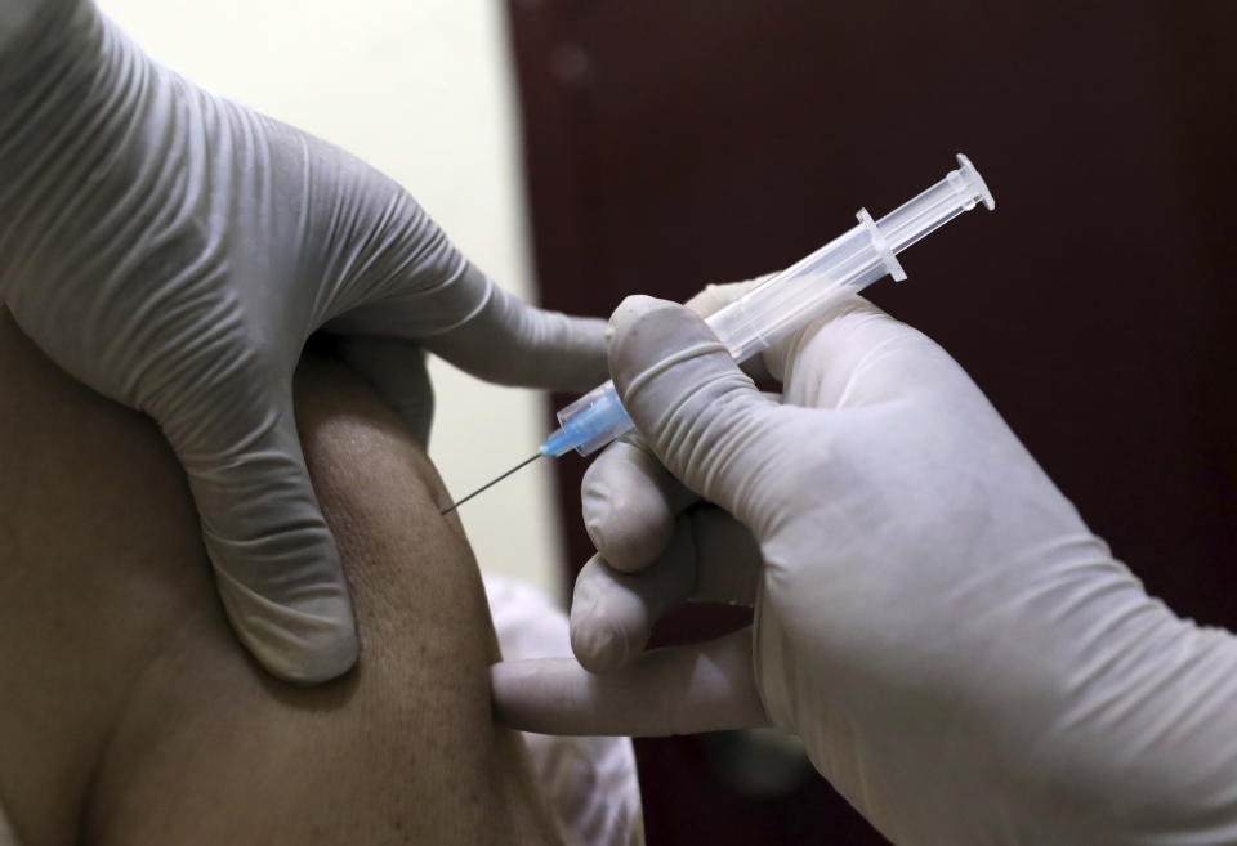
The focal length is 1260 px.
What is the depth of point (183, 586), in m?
0.192
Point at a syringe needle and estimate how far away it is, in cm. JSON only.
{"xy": [490, 484], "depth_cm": 21.5}
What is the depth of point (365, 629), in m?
0.200
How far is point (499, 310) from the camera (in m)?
0.235
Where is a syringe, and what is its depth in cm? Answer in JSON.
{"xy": [784, 300], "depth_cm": 20.9}
